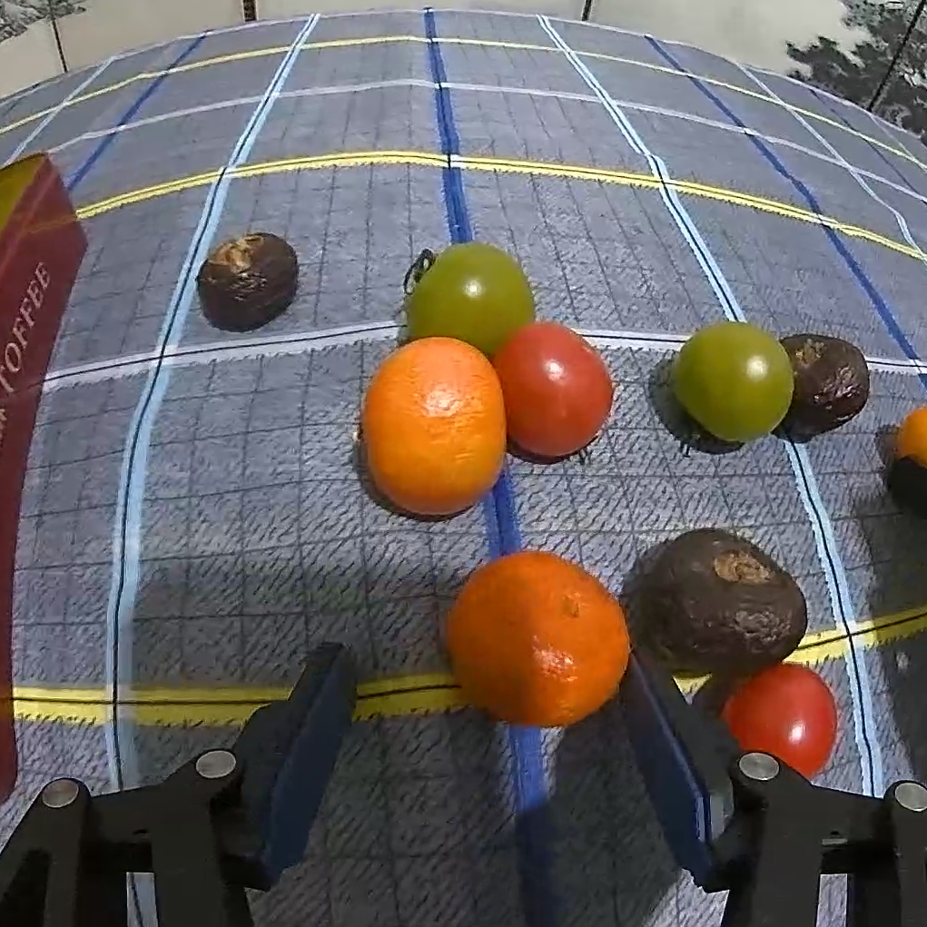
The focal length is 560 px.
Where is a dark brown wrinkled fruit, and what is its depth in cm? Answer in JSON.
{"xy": [833, 379], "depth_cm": 15.0}
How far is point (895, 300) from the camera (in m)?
0.22
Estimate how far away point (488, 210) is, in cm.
20.4
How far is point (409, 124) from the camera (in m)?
0.23
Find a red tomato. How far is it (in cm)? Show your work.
Location: (556, 379)
Edges: (542, 322), (569, 454)
Span in pixels = √((569 − 542)² + (454 − 322)²) = 135 px
Actual span ≈ 3.5 cm
Distance = focal length × actual span ÷ span in pixels = 560 × 3.5 ÷ 135 = 14.5 cm
